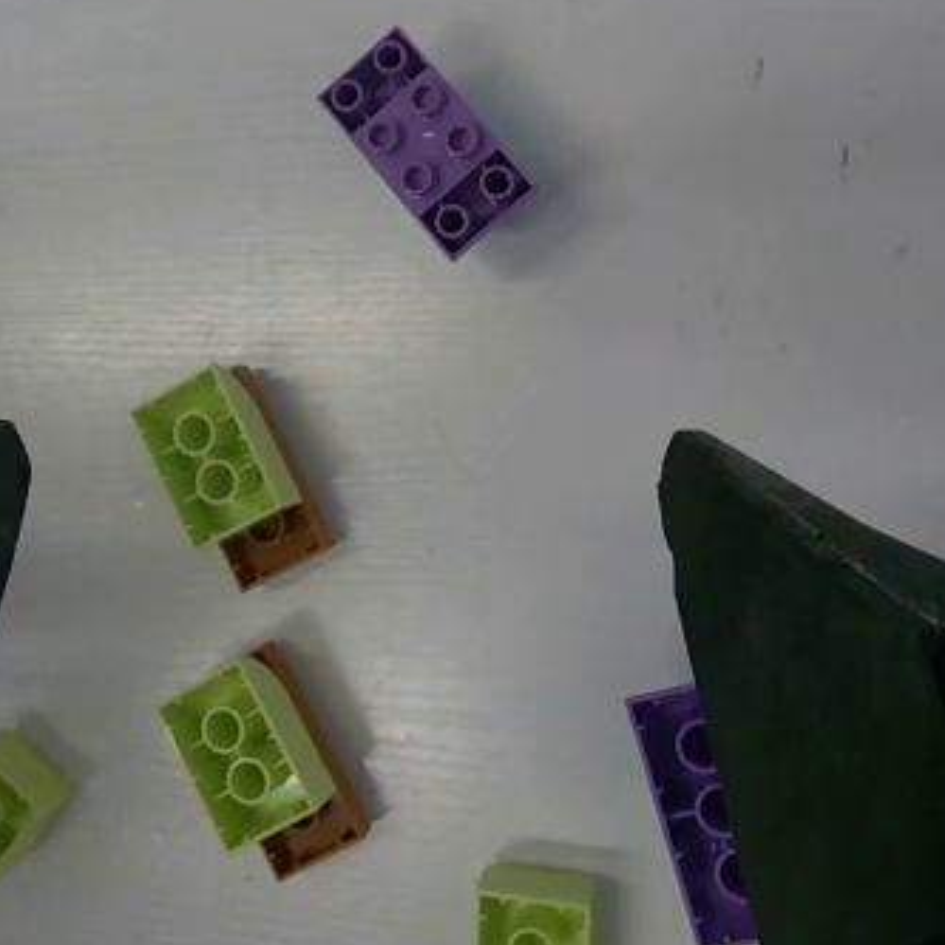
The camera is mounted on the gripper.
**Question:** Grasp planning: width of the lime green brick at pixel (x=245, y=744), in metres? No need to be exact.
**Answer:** 0.04 m

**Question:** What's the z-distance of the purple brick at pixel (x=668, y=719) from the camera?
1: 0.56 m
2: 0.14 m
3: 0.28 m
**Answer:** 3

